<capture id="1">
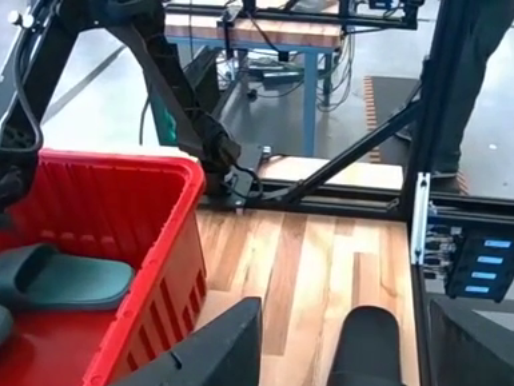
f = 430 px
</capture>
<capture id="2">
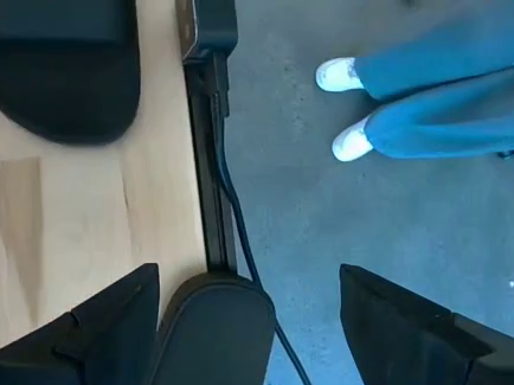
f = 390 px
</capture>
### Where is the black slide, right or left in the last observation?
Left.

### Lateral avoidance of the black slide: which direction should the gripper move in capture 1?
Left.

